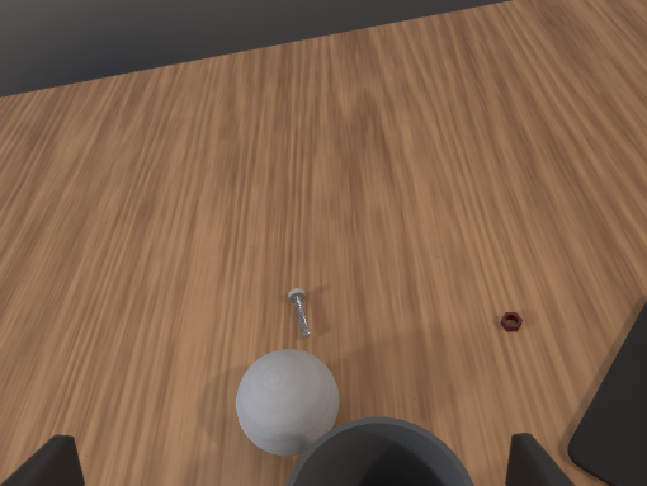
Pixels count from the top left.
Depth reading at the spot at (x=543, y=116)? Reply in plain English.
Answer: Roughly 519 millimeters from the viewpoint.
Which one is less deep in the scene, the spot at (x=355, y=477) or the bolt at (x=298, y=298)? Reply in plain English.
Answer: The spot at (x=355, y=477), I think.
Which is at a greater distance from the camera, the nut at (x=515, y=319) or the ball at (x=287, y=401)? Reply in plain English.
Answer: The nut is more distant.
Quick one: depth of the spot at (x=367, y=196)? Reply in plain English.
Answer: Estimated at 488 millimeters.
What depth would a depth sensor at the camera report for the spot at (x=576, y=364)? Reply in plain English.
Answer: 338 millimeters.
